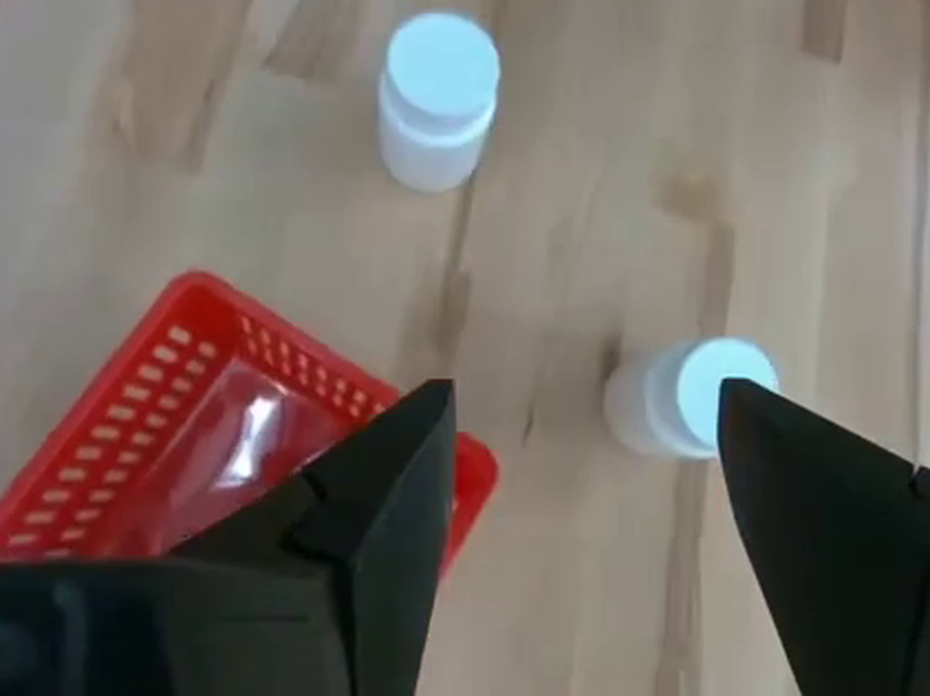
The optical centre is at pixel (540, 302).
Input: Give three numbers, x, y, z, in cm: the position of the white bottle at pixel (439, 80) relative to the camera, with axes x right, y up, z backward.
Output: (-3.1, 6.7, -22.6)
